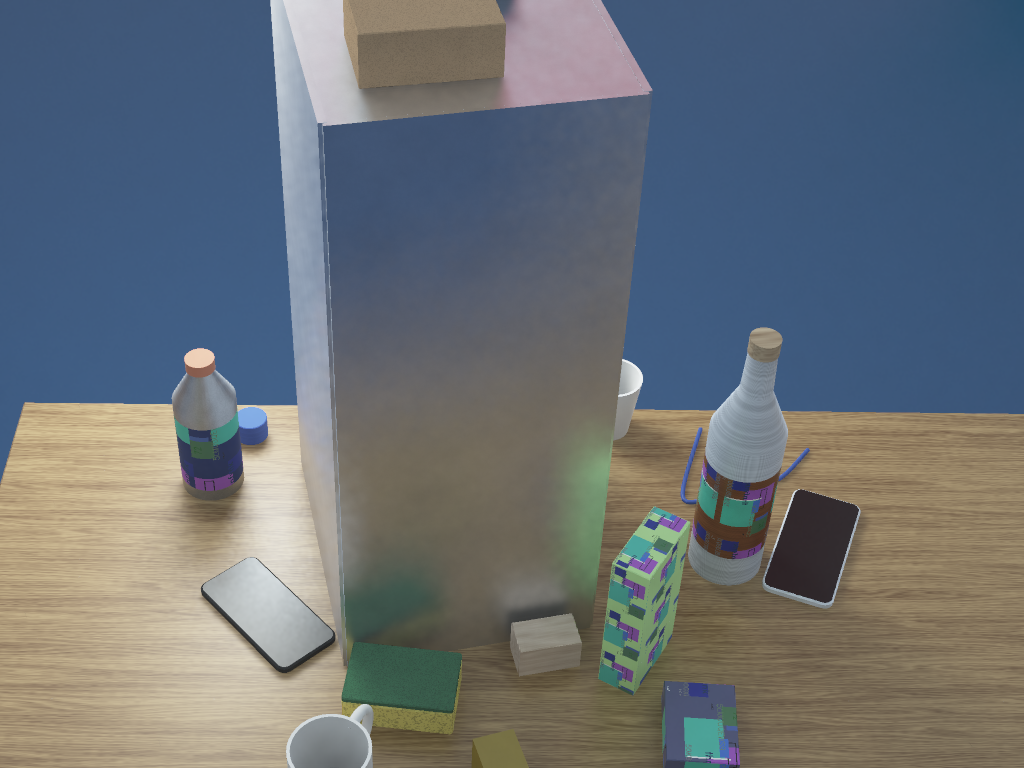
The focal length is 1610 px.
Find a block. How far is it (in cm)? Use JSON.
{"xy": [545, 644], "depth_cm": 153.7}
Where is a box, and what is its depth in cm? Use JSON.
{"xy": [643, 599], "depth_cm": 145.0}
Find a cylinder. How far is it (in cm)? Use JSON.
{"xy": [252, 425], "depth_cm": 176.3}
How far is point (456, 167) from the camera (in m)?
1.20
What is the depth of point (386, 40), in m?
1.16
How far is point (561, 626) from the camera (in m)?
1.55
